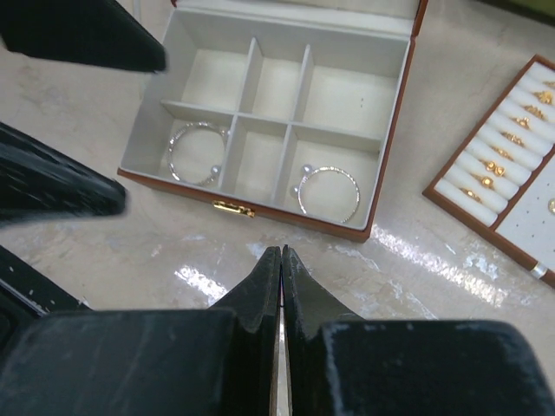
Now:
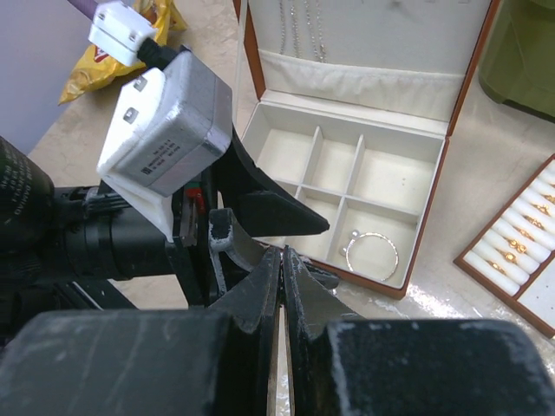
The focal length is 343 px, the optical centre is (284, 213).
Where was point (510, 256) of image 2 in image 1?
[487, 181]
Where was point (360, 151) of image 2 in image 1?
[307, 66]
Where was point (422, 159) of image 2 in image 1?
[383, 73]
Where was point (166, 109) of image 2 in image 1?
out of view
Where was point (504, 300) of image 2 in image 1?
[480, 232]
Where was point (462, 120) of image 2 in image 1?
[428, 22]
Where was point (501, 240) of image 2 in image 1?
[476, 163]
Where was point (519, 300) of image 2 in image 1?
[497, 230]
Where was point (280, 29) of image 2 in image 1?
out of view
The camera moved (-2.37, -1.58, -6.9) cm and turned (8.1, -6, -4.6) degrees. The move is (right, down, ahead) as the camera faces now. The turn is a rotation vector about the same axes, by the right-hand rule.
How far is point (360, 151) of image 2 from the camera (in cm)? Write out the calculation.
Same point in image 1: (307, 66)
Lens distortion: small
Without the rotation = (307, 66) rotated by (-8.1, 6, 4.6) degrees = (351, 122)
Parallax in y = 122 - 151 = -29 px
Pixels from centre = 122 - 213 = -91 px
Depth = (focal length * move down - pixels from centre * move ahead) / parallax = (343 * (-1.58) - (-91) * (-6.9)) / (-29) = (-541.94 - 627.9) / (-29) = -1169.84 / (-29) = 40.3 cm
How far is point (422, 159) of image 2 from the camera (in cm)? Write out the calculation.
Same point in image 1: (383, 73)
Lens distortion: small
Without the rotation = (383, 73) rotated by (-8.1, 6, 4.6) degrees = (427, 132)
Parallax in y = 132 - 159 = -27 px
Pixels from centre = 132 - 213 = -81 px
Depth = (focal length * move down - pixels from centre * move ahead) / parallax = (343 * (-1.58) - (-81) * (-6.9)) / (-27) = (-541.94 - 558.9) / (-27) = -1100.84 / (-27) = 40.8 cm
